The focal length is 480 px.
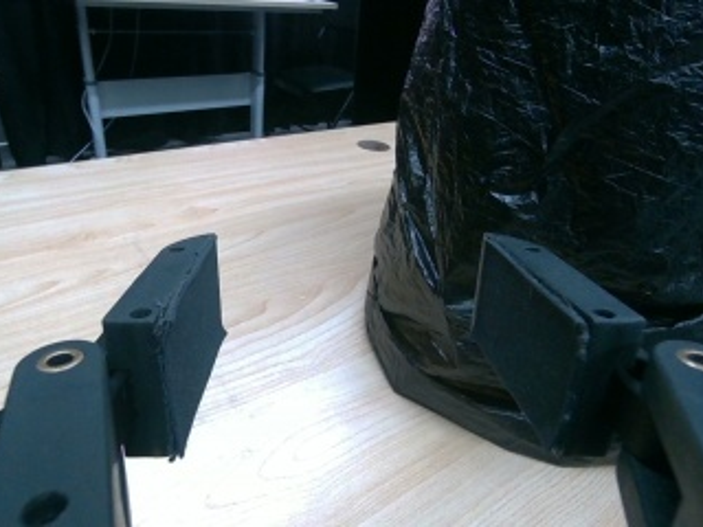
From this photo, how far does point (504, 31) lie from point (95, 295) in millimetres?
316

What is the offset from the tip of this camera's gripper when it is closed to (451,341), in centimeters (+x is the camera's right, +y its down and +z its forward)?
(5.2, 4.0, 14.8)

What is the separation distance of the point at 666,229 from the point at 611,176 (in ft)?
0.110

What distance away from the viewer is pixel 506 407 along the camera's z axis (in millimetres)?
263

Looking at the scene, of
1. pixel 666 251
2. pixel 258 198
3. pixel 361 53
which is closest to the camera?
pixel 666 251

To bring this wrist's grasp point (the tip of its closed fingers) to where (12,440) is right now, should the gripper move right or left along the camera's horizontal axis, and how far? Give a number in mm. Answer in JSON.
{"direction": "left", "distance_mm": 40}

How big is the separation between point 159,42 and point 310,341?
2108 mm

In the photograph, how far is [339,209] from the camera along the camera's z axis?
0.518 metres

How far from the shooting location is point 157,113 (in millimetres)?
2218

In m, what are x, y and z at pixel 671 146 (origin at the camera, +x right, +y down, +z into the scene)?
(0.132, -0.049, 0.209)

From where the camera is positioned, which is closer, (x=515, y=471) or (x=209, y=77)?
(x=515, y=471)

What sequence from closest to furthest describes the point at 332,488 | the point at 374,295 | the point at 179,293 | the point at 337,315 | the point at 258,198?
1. the point at 179,293
2. the point at 332,488
3. the point at 374,295
4. the point at 337,315
5. the point at 258,198

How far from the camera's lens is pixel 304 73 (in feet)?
7.271

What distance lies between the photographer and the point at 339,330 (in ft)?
1.147

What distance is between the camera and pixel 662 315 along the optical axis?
0.232 metres

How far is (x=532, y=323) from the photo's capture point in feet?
0.292

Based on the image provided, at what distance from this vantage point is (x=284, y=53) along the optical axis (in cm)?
235.4

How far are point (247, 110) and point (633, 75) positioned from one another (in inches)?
97.39

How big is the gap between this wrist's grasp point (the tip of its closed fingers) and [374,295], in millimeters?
220

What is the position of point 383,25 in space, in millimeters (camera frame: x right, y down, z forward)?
(107, -818, 1646)

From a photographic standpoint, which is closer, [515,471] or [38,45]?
[515,471]

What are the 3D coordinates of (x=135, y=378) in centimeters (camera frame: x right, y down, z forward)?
(-3.4, 1.8, 7.1)

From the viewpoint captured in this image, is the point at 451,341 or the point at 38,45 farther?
the point at 38,45

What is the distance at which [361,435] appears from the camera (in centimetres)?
27.4

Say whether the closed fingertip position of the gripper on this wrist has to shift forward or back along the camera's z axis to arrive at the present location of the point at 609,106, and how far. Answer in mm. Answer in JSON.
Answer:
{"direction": "forward", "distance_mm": 97}

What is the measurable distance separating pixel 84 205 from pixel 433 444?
0.396 m

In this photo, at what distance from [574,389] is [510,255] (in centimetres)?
3.0
